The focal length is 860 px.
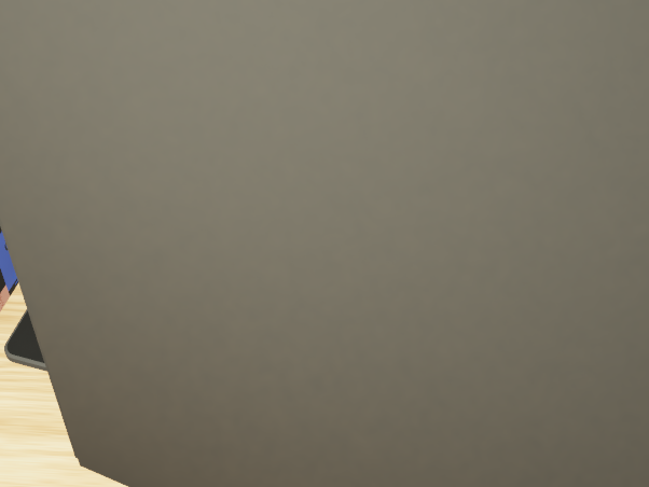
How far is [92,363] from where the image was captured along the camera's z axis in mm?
422

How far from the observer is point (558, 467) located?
330mm

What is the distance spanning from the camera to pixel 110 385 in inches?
16.99

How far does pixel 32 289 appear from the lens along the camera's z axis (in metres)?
0.392

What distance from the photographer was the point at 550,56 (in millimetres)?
209

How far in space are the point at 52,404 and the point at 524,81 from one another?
1.419 ft

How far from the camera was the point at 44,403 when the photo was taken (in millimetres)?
556

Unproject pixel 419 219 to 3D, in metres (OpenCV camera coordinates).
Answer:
(0.029, -0.007, 0.265)

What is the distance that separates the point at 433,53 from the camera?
221 millimetres

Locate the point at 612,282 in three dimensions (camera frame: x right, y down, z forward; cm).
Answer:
(8.4, 1.2, 25.3)

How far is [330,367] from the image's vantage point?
343 mm

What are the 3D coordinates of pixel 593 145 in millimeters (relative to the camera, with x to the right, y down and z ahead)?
(69, -25, 222)

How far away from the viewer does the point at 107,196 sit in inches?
12.57

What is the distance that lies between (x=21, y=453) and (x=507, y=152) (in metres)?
0.411
